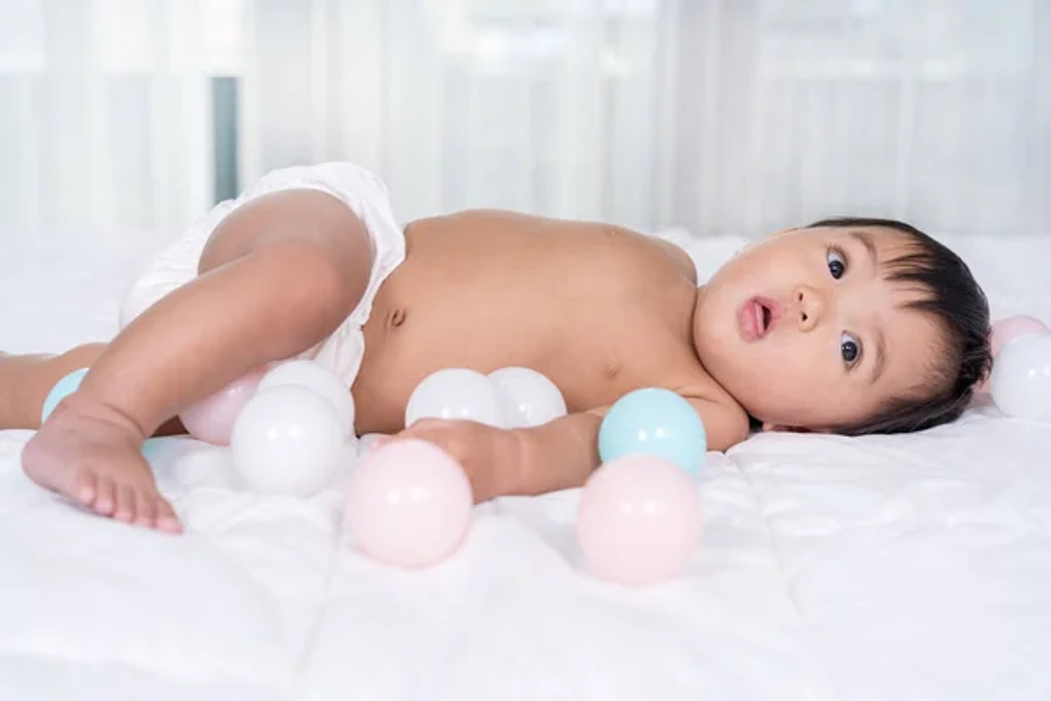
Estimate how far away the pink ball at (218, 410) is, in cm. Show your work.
Endpoints: (179, 419), (269, 367)
Actual size ≈ 10.1 cm
Size in the image = √((269 - 179)² + (419 - 367)²) = 104 px
Focal length ≈ 1220 px
Distance from the camera = focal length · actual size / size in the image = 1220 · 10.1 / 104 = 118.5 cm
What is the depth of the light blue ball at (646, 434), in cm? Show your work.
Endpoints: (598, 434), (706, 434)
Actual size ≈ 9.8 cm
Size in the image = 706 - 598 = 108 px
Distance from the camera = focal length · actual size / size in the image = 1220 · 9.8 / 108 = 110.7 cm
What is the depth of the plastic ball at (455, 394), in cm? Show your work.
Endpoints: (406, 406), (503, 406)
Actual size ≈ 9.0 cm
Size in the image = 503 - 406 = 97 px
Distance from the camera = focal length · actual size / size in the image = 1220 · 9.0 / 97 = 113.2 cm
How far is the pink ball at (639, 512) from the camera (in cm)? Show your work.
Endpoints: (639, 456), (639, 585)
Actual size ≈ 8.8 cm
Size in the image = 585 - 456 = 129 px
Distance from the camera = focal length · actual size / size in the image = 1220 · 8.8 / 129 = 83.2 cm
